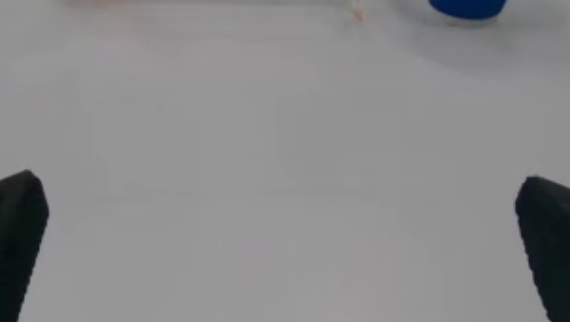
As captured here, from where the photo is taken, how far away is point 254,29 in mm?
492

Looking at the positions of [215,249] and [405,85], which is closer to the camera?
[215,249]

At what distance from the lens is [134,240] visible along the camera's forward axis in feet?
1.010

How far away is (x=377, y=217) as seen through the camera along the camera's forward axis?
1.097ft

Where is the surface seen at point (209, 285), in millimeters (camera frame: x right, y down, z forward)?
(-36, 60, 288)

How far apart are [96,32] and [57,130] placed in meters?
0.128

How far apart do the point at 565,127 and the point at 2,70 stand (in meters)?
0.384

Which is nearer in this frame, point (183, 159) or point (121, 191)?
point (121, 191)

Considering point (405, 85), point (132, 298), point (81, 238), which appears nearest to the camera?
point (132, 298)

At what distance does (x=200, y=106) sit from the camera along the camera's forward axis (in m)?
0.406

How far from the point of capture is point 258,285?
29.1 centimetres

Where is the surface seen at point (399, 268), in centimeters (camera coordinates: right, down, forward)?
(5.7, 5.4, 30.7)

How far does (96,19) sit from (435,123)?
0.905 ft

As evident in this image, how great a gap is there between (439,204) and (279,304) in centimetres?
11.6

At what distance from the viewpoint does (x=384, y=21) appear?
515mm

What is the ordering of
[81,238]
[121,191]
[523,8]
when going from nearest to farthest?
[81,238] < [121,191] < [523,8]

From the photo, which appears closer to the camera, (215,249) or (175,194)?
(215,249)

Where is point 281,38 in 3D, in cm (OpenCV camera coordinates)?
(-0.4, -9.3, 48.3)

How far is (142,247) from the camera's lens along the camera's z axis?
0.996ft

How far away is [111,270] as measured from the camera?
0.954 feet

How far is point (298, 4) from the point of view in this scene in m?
0.529

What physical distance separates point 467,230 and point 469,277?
0.033 meters

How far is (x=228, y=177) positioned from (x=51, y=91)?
0.149 meters
